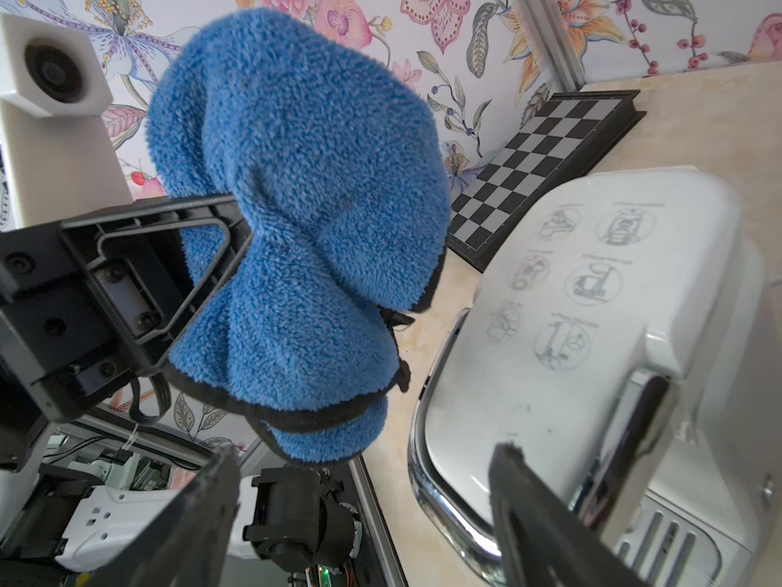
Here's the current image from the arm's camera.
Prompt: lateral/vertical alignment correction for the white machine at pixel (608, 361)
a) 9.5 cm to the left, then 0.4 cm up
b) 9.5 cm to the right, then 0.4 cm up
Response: b) 9.5 cm to the right, then 0.4 cm up

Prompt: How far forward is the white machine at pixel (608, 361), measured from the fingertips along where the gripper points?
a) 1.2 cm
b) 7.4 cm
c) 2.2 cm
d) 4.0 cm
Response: d) 4.0 cm

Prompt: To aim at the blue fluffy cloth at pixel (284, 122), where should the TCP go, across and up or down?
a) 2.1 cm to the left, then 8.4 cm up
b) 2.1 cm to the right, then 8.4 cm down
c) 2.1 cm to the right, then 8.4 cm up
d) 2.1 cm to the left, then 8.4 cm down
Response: a) 2.1 cm to the left, then 8.4 cm up

